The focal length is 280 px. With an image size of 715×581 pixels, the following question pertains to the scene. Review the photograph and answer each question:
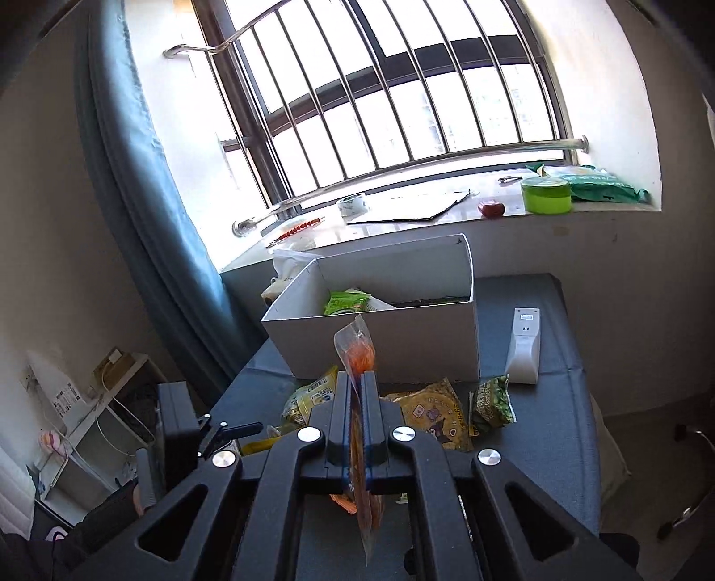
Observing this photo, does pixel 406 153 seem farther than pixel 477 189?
Yes

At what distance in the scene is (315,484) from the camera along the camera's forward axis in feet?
0.207

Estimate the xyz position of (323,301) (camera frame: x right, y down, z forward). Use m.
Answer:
(-0.057, -0.016, 0.545)

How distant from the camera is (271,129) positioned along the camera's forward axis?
940mm

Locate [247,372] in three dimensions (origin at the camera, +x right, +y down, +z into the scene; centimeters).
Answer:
(-20.5, 12.3, 50.1)

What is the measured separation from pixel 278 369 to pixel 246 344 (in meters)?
0.391

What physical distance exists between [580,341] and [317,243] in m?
0.685

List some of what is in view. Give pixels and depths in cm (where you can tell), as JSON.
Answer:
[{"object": "orange snack packet", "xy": [358, 349]}, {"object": "white box", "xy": [416, 347], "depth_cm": 31.3}, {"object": "white remote", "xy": [524, 347], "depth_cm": 29.2}, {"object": "green pea packet", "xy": [492, 402], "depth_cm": 23.7}]

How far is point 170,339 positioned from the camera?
2.730 ft

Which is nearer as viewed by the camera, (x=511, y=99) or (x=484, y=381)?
(x=484, y=381)

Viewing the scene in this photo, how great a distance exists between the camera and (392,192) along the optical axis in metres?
0.897

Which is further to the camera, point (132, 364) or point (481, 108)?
point (132, 364)

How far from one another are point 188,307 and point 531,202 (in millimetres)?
883

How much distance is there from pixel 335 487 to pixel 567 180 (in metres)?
0.554

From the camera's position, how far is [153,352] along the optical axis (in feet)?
2.974

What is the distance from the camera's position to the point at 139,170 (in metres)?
0.499

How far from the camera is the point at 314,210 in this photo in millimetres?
1165

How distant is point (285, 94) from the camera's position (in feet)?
2.612
